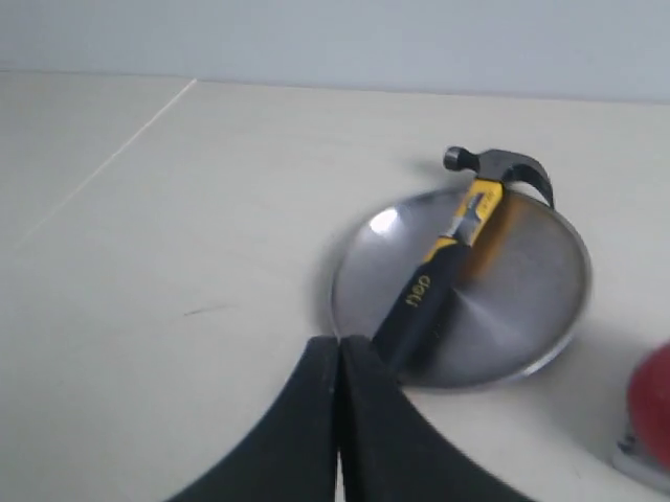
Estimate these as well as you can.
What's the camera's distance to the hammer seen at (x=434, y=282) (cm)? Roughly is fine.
38 cm
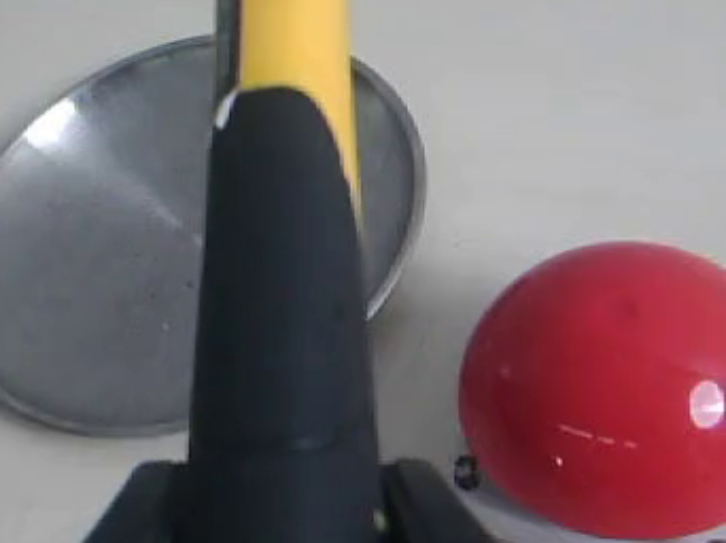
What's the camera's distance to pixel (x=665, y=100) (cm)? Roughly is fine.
42 cm
